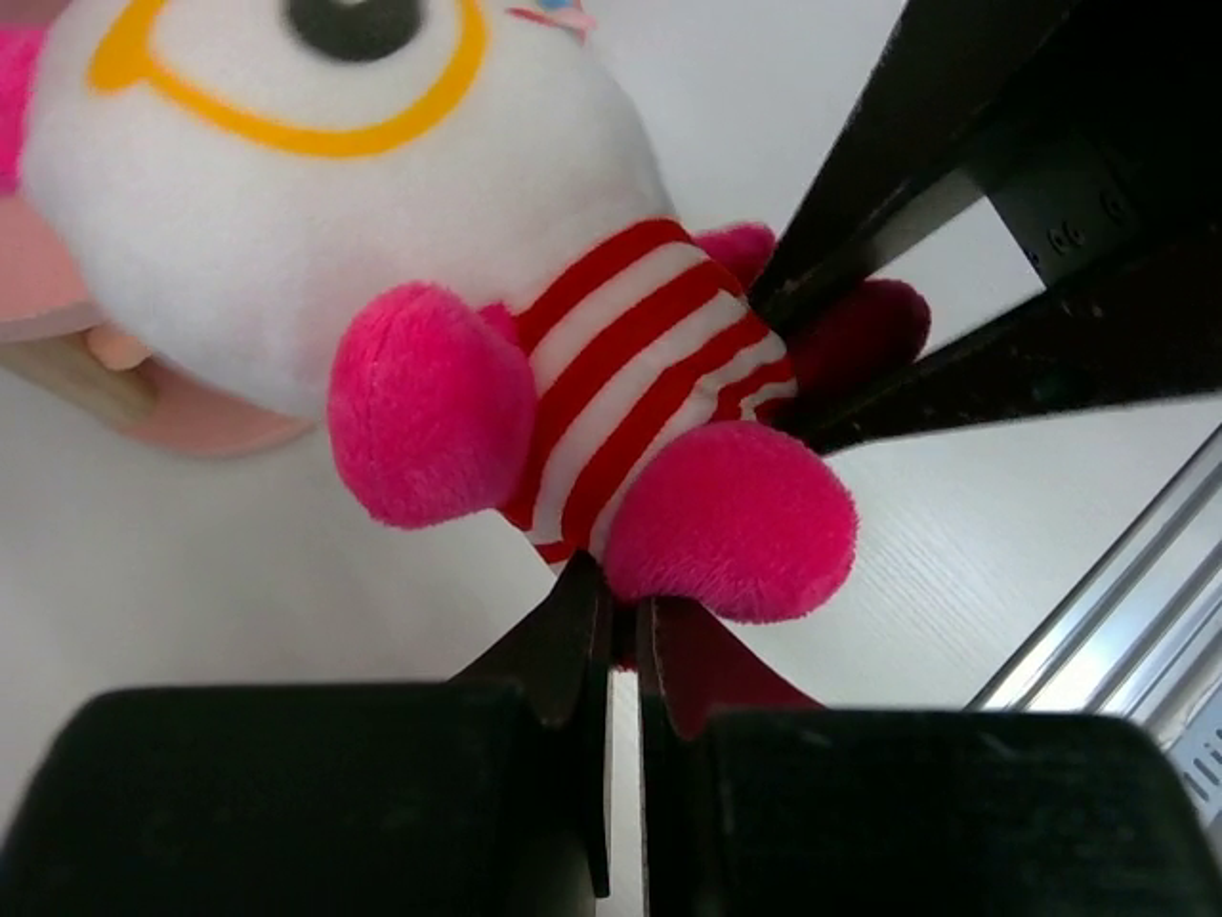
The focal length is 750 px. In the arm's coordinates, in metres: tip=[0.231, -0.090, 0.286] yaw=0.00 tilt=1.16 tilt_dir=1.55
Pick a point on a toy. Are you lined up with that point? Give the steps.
Toy: pixel (631, 383)
Going straight down, the gripper lands at: (625, 555)
Offset right in the picture ≈ -0.001 m
Offset up in the picture ≈ 0.021 m
Picture right, in the arm's axes = (cos(yaw), sin(yaw)) = (cos(0.00), sin(0.00)) = (1.000, 0.000)
Picture up, in the arm's axes = (-sin(yaw), cos(yaw)) = (0.000, 1.000)
Move = offset right · picture right + offset up · picture up = -0.001 · (1.000, 0.000) + 0.021 · (0.000, 1.000) = (-0.001, 0.021) m
Target = tip + move = (0.231, -0.090) + (-0.001, 0.021) = (0.230, -0.069) m
Distance to move = √((-0.001)² + 0.021²) = 0.021 m
Lined up (within 0.02 m)? 0.021 ≥ 0.02, so no
